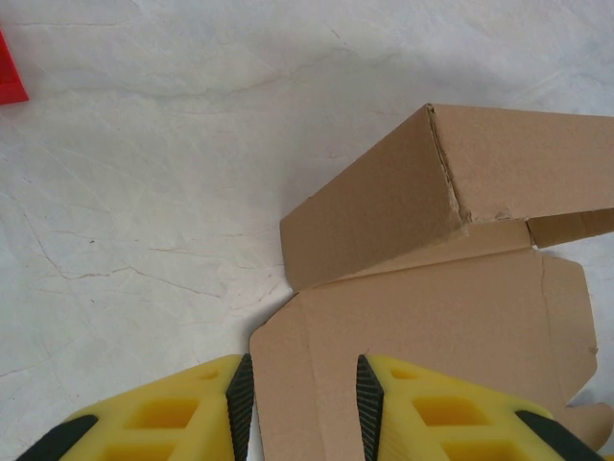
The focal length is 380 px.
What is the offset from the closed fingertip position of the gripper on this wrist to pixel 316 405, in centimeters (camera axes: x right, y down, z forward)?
(0.9, 8.8, 17.2)

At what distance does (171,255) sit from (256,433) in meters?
0.129

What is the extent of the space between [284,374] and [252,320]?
4.3 cm

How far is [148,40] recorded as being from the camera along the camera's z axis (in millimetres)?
260

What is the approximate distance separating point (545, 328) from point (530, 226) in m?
0.105

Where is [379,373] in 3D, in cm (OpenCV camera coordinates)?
(1.6, 2.9, 7.7)

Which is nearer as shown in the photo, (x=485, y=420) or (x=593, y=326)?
(x=485, y=420)

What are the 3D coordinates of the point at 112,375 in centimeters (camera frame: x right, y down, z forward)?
(-11.0, 8.4, 21.8)

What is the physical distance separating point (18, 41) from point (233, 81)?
13.3 cm

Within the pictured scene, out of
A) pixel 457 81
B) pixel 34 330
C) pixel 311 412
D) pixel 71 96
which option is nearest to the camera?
pixel 34 330

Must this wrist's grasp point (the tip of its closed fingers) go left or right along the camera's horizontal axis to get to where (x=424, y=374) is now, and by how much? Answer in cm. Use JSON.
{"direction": "right", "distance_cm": 2.4}

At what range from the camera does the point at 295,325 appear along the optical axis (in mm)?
268

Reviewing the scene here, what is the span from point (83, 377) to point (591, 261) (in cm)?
51.2

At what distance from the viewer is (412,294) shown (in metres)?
0.316

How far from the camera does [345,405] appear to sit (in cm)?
27.5

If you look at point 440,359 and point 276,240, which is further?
point 440,359

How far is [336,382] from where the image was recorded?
10.78 inches

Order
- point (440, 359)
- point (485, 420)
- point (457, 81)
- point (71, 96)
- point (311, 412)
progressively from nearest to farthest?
point (485, 420) → point (71, 96) → point (311, 412) → point (440, 359) → point (457, 81)

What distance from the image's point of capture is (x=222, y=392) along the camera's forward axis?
0.228 feet

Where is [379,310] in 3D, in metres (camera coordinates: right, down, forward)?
(0.062, 0.063, 0.300)

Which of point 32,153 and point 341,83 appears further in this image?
point 341,83

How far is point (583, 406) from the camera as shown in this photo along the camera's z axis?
1.249 feet

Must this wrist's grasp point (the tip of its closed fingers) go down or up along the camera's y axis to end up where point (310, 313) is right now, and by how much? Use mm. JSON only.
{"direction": "down", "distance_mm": 24}

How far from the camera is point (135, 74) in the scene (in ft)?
0.829

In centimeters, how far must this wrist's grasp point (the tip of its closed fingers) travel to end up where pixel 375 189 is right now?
10.3

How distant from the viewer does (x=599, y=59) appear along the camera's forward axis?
514 mm

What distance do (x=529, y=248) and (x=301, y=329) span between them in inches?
10.53
